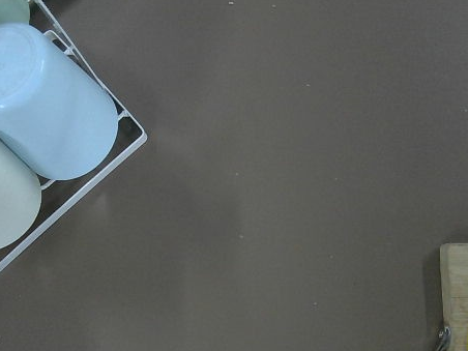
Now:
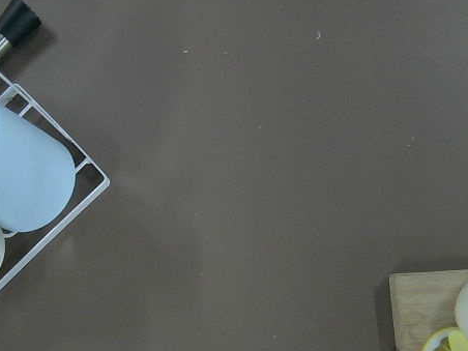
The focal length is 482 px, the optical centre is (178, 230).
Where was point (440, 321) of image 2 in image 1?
out of view
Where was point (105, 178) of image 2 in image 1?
[142, 133]
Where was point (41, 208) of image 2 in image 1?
[83, 155]
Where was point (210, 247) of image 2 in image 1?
[251, 209]
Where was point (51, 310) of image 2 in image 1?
[82, 267]
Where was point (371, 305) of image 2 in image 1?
[419, 276]
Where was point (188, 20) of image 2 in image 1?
out of view
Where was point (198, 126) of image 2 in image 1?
[242, 82]
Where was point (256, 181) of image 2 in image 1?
[302, 141]
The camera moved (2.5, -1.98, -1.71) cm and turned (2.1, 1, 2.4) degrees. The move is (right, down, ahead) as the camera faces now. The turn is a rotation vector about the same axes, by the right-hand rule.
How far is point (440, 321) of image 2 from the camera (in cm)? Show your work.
Same point in image 1: out of view, so can't triangulate
Estimated depth: about 36.9 cm
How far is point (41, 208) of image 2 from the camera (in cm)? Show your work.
Same point in image 1: (83, 155)
Lens distortion: small
Without the rotation = (83, 155) rotated by (-2.1, -1, -2.4) degrees = (72, 177)
Shift in x = 72 - 41 = 31 px
Pixels from centre = 72 - 178 = -106 px
Depth = (focal length * move right - pixels from centre * move ahead) / shift = (482 * 2.5 - (-106) * (-1.71)) / 31 = (1205 - 181.26) / 31 = 1023.74 / 31 = 33.0 cm
